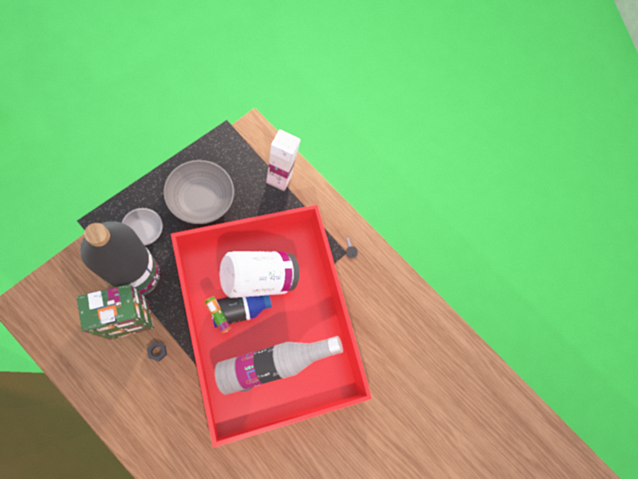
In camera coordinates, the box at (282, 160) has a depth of 92.2 cm.
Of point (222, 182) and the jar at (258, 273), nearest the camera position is the jar at (258, 273).
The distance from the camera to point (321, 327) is 97.8 cm.
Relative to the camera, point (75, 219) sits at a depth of 172.7 cm.
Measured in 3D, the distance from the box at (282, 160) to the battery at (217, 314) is 32.5 cm.
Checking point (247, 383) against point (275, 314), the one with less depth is point (247, 383).
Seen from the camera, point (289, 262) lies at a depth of 91.9 cm.
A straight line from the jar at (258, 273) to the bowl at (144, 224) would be 29.0 cm long.
